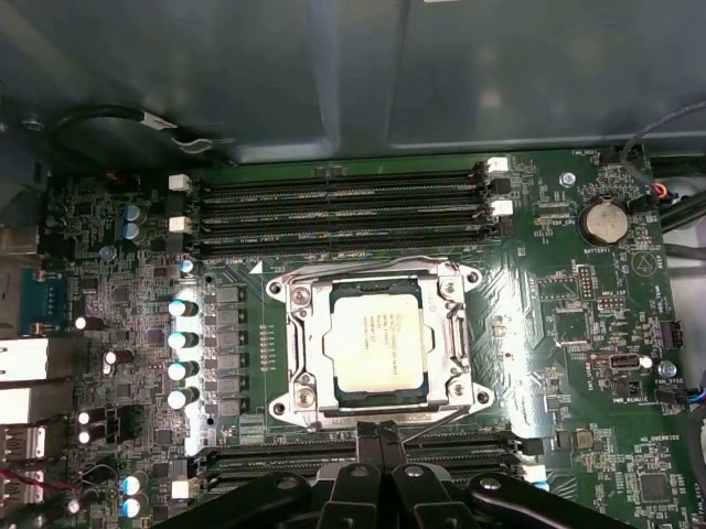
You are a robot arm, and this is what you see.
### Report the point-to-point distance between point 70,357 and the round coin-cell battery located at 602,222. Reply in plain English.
254 millimetres

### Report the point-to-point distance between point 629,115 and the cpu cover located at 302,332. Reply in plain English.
175 millimetres

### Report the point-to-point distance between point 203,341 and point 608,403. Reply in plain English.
191 millimetres

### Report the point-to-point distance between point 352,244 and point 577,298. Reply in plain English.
111 millimetres

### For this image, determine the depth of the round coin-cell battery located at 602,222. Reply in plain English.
That's 207 millimetres.

